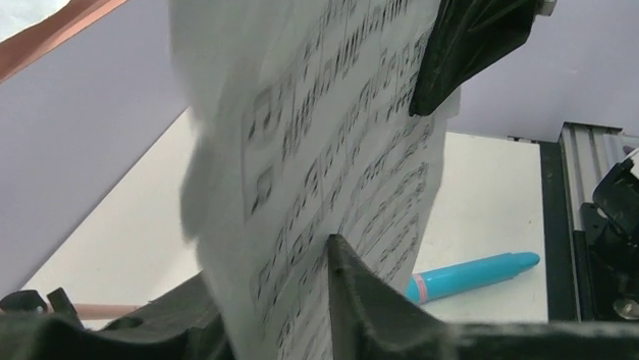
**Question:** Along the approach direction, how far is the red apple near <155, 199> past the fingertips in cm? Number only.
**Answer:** red apple not visible

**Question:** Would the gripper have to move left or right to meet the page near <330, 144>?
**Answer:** right

